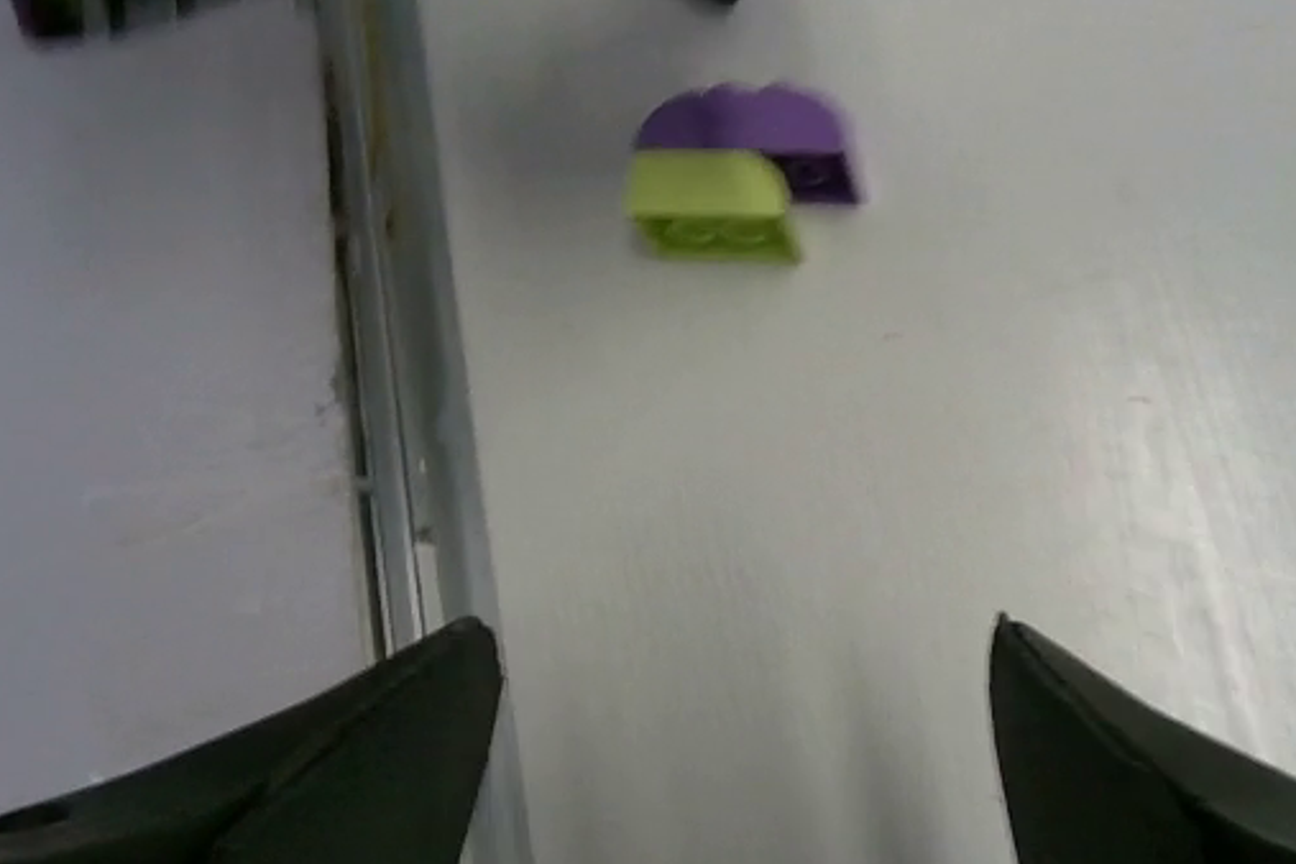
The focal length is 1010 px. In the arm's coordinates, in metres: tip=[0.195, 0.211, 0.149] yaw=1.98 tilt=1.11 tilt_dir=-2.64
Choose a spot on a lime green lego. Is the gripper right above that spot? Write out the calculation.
Lime green lego: at (701, 203)
Spot straight below the gripper: (851, 691)
Gap right in the image ~ -0.038 m
Gap up in the image ~ 0.133 m
Image right, in the arm's axes = (cos(yaw), sin(yaw)) = (cos(1.98), sin(1.98)) = (-0.398, 0.917)
Image up, in the arm's axes = (-sin(yaw), cos(yaw)) = (-0.917, -0.398)
Move = gap right * image right + gap up * image up = -0.038 * (-0.398, 0.917) + 0.133 * (-0.917, -0.398) = (-0.107, -0.088) m
Goal = tip + move = (0.195, 0.211) + (-0.107, -0.088) = (0.088, 0.123) m
Distance to move = sqrt((-0.107)**2 + (-0.088)**2) = 0.139 m
Lined up (within 0.02 m)? 0.139 >= 0.02, so no
